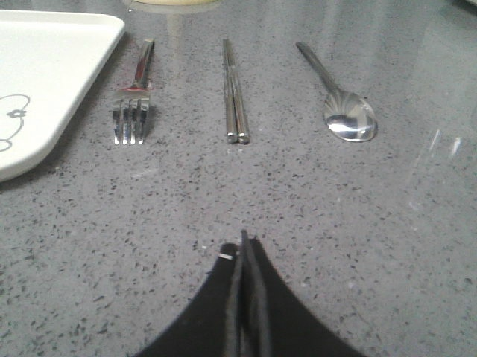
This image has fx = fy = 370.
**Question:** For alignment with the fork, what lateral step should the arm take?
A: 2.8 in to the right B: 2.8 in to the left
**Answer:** B

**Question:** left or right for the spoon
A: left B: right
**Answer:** B

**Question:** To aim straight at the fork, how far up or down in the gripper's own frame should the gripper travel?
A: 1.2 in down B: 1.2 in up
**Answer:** B

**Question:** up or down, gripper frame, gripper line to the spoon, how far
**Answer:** 0.6 in up

